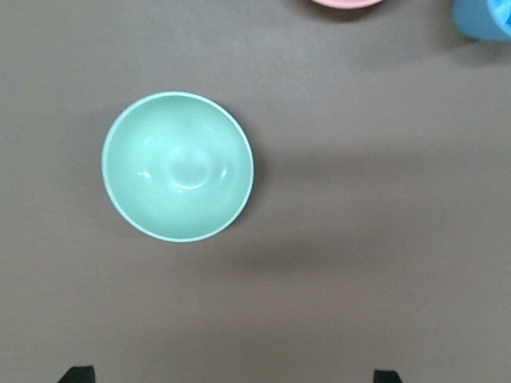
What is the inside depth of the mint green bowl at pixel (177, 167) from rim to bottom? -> 1.7 in
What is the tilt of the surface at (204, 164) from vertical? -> 84 deg
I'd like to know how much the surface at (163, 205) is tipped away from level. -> 47 deg
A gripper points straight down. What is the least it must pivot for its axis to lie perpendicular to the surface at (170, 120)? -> 41 deg
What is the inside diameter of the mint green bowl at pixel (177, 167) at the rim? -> 4.9 in
